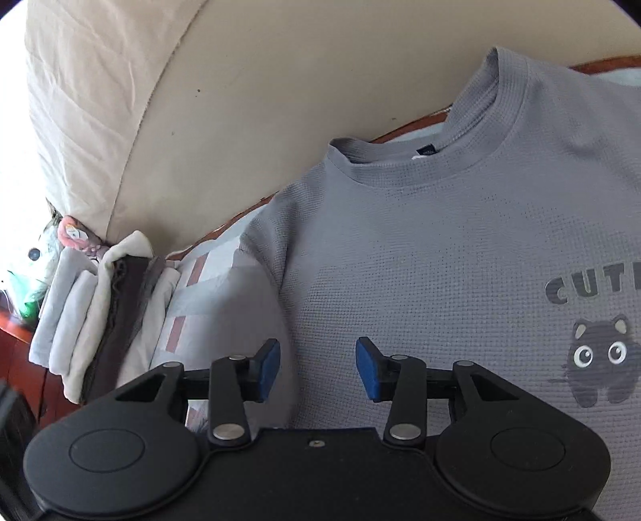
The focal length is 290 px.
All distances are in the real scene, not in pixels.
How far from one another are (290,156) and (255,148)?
0.04 metres

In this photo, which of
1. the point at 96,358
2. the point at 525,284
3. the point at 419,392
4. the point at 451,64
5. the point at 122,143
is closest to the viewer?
the point at 419,392

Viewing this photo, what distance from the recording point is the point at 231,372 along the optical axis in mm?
85

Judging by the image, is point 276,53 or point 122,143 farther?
point 122,143

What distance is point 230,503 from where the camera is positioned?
0.126ft

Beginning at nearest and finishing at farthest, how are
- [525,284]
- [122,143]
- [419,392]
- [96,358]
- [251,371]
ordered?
[419,392] → [251,371] → [525,284] → [122,143] → [96,358]

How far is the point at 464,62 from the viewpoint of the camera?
0.18 m

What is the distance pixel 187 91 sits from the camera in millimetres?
264

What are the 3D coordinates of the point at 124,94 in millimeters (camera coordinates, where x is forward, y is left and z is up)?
(269, 245, 233)

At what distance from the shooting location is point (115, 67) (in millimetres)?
230

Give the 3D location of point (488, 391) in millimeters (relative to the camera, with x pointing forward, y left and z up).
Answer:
(76, -50, -33)

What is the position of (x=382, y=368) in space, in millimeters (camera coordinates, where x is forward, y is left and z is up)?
(98, -21, -30)

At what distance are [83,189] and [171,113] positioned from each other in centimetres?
42.3

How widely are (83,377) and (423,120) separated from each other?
70.5 centimetres

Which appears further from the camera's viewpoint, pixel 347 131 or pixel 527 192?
pixel 347 131

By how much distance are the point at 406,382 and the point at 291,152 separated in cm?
30.4

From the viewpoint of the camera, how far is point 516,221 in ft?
0.47

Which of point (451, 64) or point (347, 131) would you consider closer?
point (451, 64)

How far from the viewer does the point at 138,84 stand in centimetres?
25.5

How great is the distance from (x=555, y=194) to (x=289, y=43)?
233 mm

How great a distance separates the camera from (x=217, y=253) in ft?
1.60

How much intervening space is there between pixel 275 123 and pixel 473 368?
297mm

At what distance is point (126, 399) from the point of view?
67 millimetres
